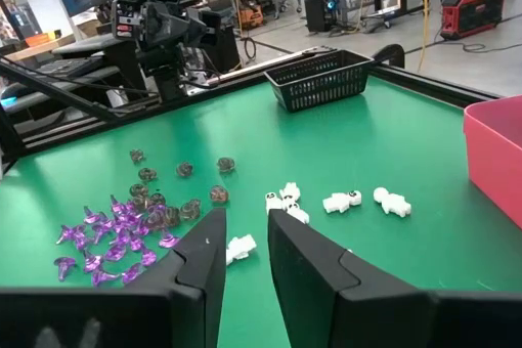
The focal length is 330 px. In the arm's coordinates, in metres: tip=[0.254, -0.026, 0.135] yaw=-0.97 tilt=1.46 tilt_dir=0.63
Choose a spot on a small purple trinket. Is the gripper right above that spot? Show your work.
Small purple trinket: at (64, 262)
Going straight down, the gripper lands: below the image
Error right in the image: about -0.219 m
Error up in the image: about 0.181 m
Image right, in the arm's axes = (cos(yaw), sin(yaw)) = (cos(-0.97), sin(-0.97)) = (0.565, -0.825)
Image up, in the arm's axes = (-sin(yaw), cos(yaw)) = (0.825, 0.565)
Move = error right * image right + error up * image up = -0.219 * (0.565, -0.825) + 0.181 * (0.825, 0.565) = (0.026, 0.283) m
Target = tip + move = (0.254, -0.026) + (0.026, 0.283) = (0.280, 0.257) m
Distance to move = sqrt(0.026^2 + 0.283^2) = 0.284 m
Lined up (within 0.02 m)? 0.284 >= 0.02, so no
